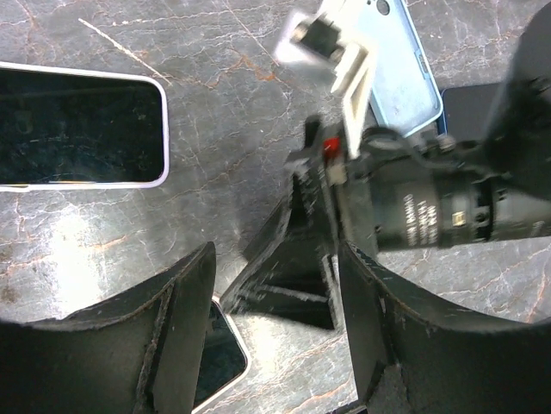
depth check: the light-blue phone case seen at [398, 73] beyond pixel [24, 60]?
Yes.
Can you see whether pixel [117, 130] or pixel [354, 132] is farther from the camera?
Pixel [117, 130].
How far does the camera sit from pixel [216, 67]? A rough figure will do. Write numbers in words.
Ten inches.
